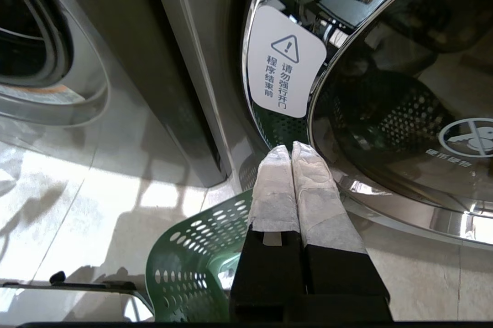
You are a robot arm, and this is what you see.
Q1. Hey, how wide's the white warning sticker located at (x=285, y=49)? Use centimeters.
A1. Approximately 5.5 cm.

Q2. Which is farther out, the white warning sticker located at (x=285, y=49) or the green laundry basket located at (x=192, y=261)?
A2. The green laundry basket.

